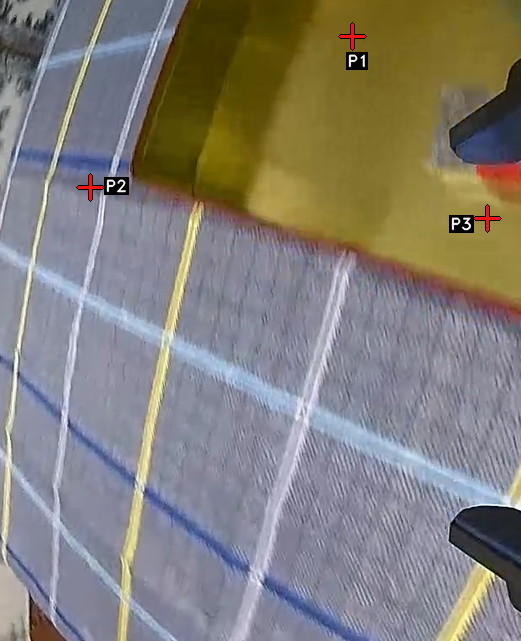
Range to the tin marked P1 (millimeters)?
about 241 millimeters
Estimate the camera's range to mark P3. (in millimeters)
about 195 millimeters
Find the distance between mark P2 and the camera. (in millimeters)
about 392 millimeters
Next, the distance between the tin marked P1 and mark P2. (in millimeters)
about 240 millimeters
